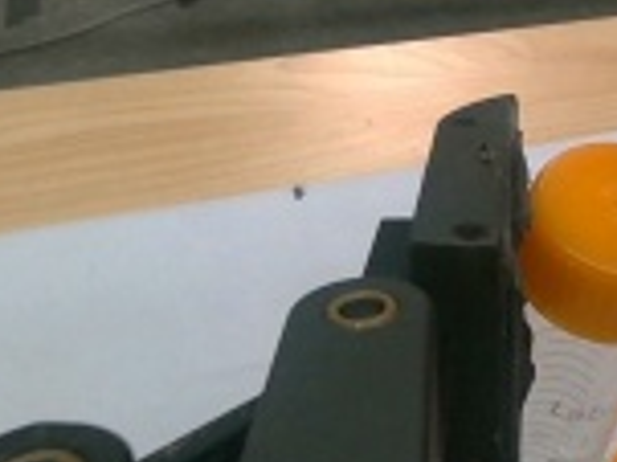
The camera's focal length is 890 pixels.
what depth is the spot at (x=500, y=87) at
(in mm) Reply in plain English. About 415 millimeters.
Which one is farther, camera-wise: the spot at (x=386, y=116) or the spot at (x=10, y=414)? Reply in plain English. The farther one is the spot at (x=386, y=116).
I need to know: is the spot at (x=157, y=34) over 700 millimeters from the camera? yes
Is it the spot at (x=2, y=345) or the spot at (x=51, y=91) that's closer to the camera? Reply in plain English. The nearer one is the spot at (x=2, y=345).
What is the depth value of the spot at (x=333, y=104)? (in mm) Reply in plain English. The camera is 409 millimeters from the spot at (x=333, y=104).
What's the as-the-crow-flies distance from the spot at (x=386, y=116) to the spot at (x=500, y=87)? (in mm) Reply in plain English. It's about 59 millimeters.
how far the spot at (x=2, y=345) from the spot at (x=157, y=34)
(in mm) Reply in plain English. 1255 millimeters or so.
